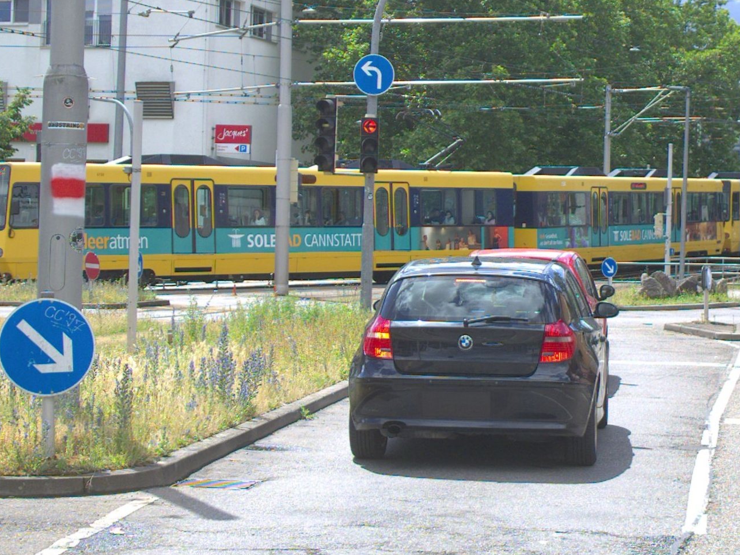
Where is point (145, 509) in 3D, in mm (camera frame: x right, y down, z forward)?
(-1266, 1307, 11200)

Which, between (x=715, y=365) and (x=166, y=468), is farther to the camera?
(x=715, y=365)

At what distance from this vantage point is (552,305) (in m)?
14.4

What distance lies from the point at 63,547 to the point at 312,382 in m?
8.39

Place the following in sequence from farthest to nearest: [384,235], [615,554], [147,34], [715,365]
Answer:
[147,34] → [384,235] → [715,365] → [615,554]

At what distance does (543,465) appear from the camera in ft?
45.1

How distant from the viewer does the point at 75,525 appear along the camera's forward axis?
34.7ft

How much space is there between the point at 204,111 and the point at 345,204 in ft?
74.0

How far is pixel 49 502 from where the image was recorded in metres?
11.7

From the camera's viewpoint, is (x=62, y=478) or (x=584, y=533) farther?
(x=62, y=478)

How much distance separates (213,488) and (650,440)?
4607 millimetres

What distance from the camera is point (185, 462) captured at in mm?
12688

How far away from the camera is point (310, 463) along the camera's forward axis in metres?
13.8

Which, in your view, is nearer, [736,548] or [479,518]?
[736,548]

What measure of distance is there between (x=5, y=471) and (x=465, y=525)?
2.81 meters

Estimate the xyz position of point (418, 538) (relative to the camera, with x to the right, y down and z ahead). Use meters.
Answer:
(0.25, 1.35, 10.33)

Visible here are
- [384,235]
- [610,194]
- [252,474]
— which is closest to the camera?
[252,474]

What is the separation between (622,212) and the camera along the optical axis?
68.2m

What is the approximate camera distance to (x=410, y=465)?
1366 cm

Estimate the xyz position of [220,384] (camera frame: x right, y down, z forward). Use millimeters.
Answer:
(-1283, 916, 17014)

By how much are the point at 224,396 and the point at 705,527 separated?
546cm

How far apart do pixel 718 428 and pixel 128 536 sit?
788 cm

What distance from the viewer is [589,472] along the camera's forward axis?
13.4 m
